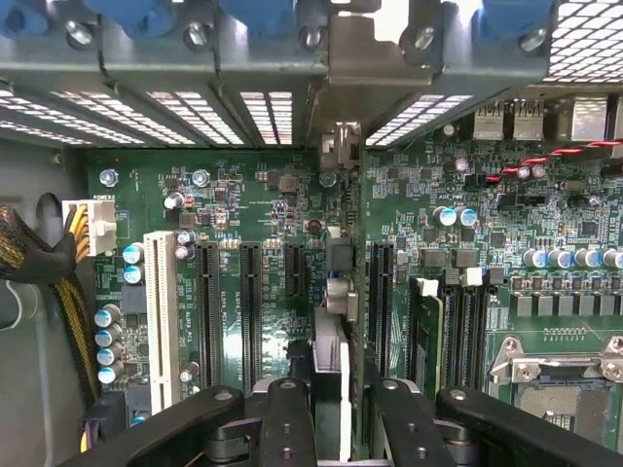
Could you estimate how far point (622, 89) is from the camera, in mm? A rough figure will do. around 147 mm
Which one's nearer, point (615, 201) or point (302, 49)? point (302, 49)
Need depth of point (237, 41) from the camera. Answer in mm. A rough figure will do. around 68 mm
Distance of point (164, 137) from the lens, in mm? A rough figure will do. around 145 mm
